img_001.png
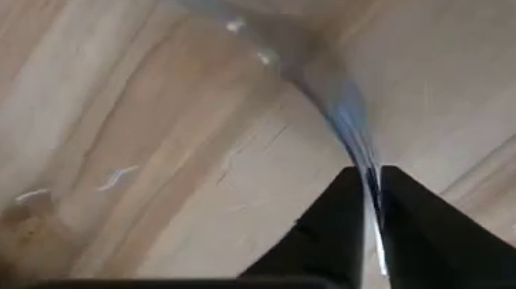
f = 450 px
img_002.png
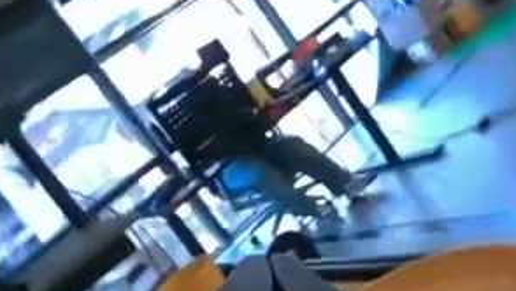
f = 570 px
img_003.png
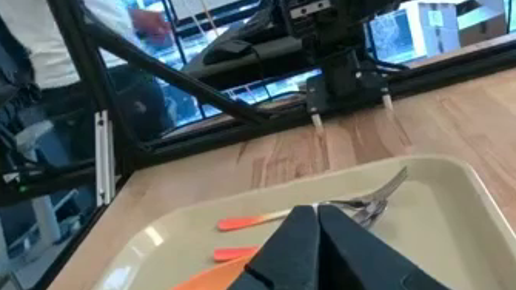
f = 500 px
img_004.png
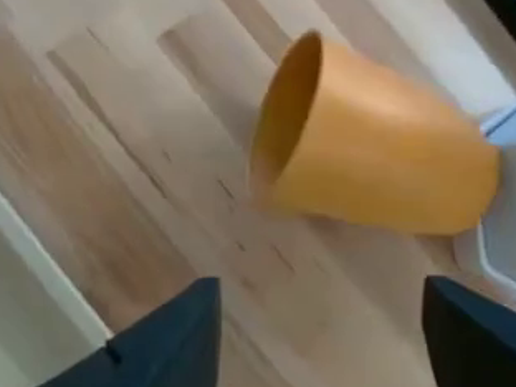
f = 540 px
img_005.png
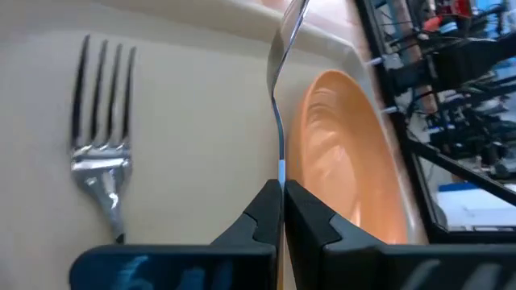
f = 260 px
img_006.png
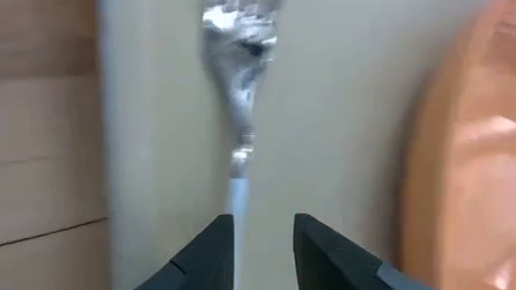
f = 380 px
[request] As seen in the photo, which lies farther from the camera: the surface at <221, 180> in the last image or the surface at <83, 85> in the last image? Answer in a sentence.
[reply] Ranking the surface at <221, 180> in the last image and the surface at <83, 85> in the last image by depth, the farther comes out as the surface at <221, 180> in the last image.
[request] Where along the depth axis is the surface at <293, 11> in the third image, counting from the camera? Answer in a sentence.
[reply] The depth at the surface at <293, 11> in the third image is 21.8in.
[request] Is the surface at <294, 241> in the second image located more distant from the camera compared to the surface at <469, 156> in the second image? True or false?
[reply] False
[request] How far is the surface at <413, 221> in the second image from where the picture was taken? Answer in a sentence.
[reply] The depth of the surface at <413, 221> in the second image is 115.7in.
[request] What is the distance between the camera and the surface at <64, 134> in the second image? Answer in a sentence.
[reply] In camera coordinates, the surface at <64, 134> in the second image has a depth of 132.4in.
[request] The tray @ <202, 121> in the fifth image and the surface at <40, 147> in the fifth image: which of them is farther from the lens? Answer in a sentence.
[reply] Between the tray @ <202, 121> in the fifth image and the surface at <40, 147> in the fifth image, the more distant from the lens is the tray @ <202, 121> in the fifth image.
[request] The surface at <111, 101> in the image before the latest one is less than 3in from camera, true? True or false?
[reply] False
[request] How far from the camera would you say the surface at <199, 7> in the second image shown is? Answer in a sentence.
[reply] The depth of the surface at <199, 7> in the second image shown is 147.1in.
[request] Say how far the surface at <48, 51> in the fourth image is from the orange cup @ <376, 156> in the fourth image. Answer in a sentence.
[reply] In the real scene, the surface at <48, 51> in the fourth image and the orange cup @ <376, 156> in the fourth image are separated by 6.3in, point to point.
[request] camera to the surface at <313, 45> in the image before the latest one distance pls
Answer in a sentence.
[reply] The depth of the surface at <313, 45> in the image before the latest one is 12.7in.
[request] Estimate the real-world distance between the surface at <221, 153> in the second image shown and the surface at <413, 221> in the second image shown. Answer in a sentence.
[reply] The actual distance between the surface at <221, 153> in the second image shown and the surface at <413, 221> in the second image shown is close to 40.7in.
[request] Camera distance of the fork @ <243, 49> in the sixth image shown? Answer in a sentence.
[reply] From the lens, the fork @ <243, 49> in the sixth image shown is about 5.1in away.
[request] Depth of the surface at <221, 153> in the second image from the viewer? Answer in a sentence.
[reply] The camera sees the surface at <221, 153> in the second image at a depth of 114.2in.
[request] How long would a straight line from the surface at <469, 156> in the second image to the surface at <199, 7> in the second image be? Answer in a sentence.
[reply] The surface at <199, 7> in the second image lies at a distance from the surface at <469, 156> in the second image of about 74.4in.
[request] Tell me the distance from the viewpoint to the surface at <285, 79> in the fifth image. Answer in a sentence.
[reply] Relative to the camera, the surface at <285, 79> in the fifth image sits at a depth of 10.4in.
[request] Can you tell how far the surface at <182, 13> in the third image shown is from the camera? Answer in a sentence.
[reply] The z-distance from the camera to the surface at <182, 13> in the third image shown is 141.7in.
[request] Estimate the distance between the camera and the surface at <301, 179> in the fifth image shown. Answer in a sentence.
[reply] The surface at <301, 179> in the fifth image shown is at a depth of 7.5in.
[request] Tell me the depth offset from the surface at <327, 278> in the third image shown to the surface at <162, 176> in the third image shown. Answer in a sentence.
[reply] The depth gap between the surface at <327, 278> in the third image shown and the farther surface at <162, 176> in the third image shown is 26.2in.
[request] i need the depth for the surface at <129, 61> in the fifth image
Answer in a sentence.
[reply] The estimated depth of the surface at <129, 61> in the fifth image from the camera is 5.6in.
